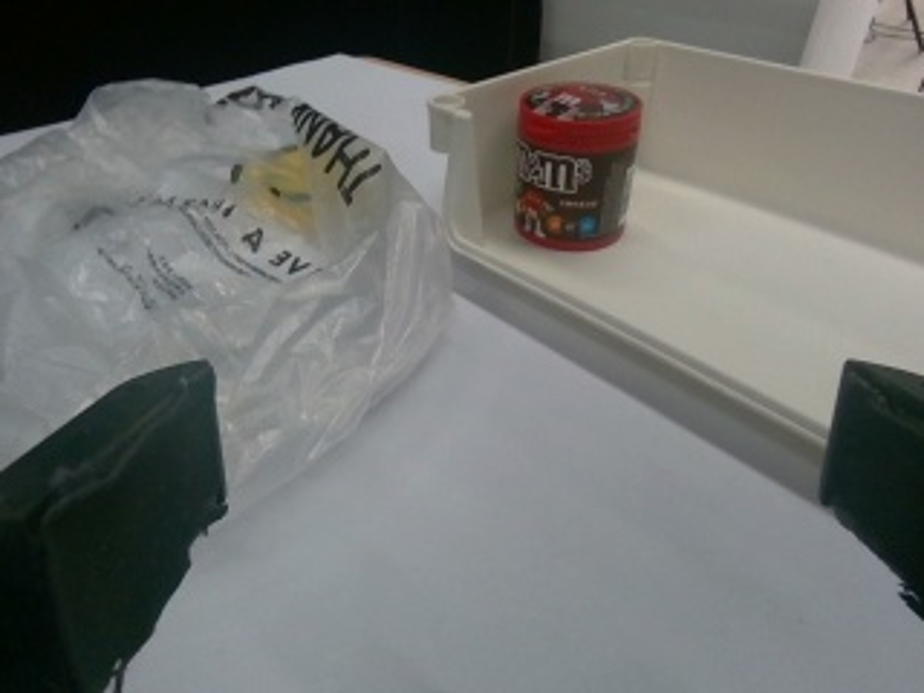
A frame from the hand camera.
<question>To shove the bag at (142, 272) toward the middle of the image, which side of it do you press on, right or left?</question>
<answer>left</answer>
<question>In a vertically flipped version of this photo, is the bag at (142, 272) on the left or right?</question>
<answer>left</answer>
